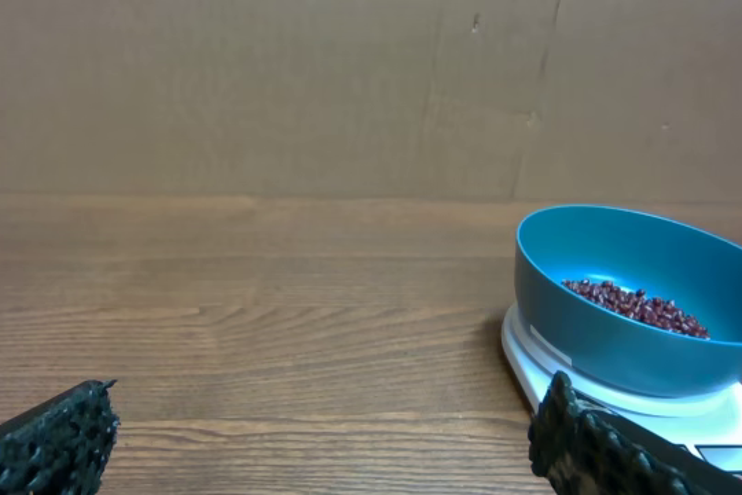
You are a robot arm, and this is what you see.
State the distance between the gripper fingertips and the bowl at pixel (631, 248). (Unit: centimeters) Just the number.
=> 37.1
Up or down relative to the camera picture to get the arm pointing at the scale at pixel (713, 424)?
=> down
Based on this wrist cam shot, is the scale left of where the TCP is now? Answer yes or no.
=> No.
Does the TCP fall short of the scale after 17 cm along its heading? Answer yes or no.
=> No.
